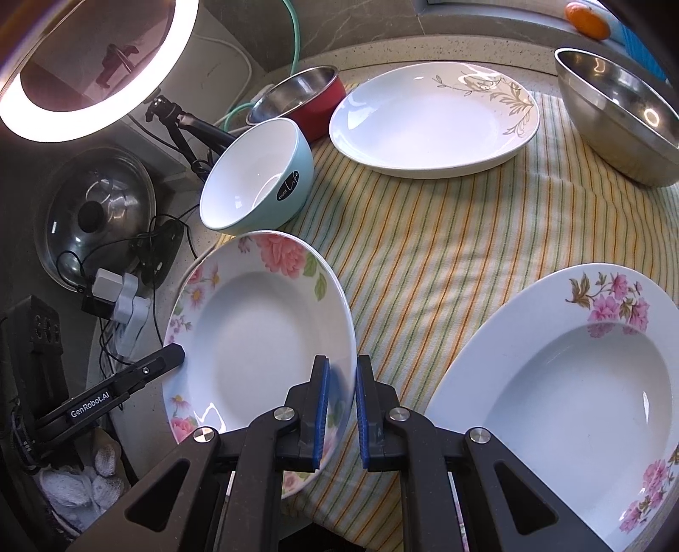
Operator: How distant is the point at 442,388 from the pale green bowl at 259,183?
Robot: 8.5 in
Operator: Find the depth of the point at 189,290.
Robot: 7.7 in
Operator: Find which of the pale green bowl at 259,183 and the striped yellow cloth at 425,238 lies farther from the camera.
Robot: the pale green bowl
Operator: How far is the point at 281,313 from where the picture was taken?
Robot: 6.8 in
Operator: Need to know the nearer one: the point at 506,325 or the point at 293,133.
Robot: the point at 506,325
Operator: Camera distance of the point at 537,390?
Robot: 3.7 in
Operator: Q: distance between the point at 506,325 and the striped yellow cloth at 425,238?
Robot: 3.2 in
